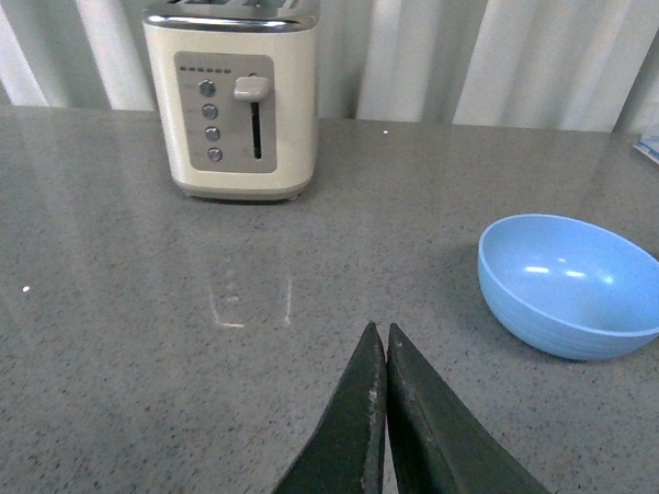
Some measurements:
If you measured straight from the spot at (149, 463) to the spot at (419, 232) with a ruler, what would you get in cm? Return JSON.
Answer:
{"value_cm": 29.8}
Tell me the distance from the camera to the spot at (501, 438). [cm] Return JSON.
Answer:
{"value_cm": 25.2}
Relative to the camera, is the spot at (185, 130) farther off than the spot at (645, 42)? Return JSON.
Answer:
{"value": false}
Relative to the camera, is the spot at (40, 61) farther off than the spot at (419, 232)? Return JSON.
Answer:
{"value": true}
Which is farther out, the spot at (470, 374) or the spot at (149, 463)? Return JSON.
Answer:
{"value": "spot at (470, 374)"}
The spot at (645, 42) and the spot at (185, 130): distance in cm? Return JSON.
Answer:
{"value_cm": 64.3}
